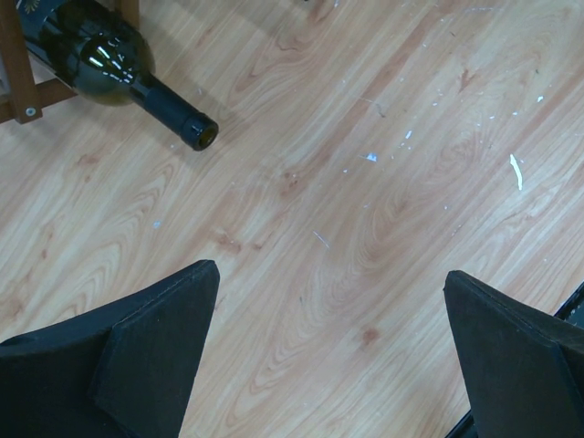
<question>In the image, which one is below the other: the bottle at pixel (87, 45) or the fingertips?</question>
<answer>The fingertips appear below the bottle at pixel (87, 45) in the image.</answer>
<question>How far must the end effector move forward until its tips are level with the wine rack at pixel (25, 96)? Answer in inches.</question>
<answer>In the gripper's forward direction, the gap from the tips to the wine rack measures 8.1 in.</answer>
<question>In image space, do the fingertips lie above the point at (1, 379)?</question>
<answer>Yep.</answer>
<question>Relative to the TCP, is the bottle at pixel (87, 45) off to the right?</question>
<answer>nope</answer>
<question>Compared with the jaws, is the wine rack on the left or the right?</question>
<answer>The wine rack lies to the gripper's left.</answer>
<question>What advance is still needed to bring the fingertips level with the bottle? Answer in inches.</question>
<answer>The gripper's remaining advance to be level with the bottle is 8.8 in.</answer>
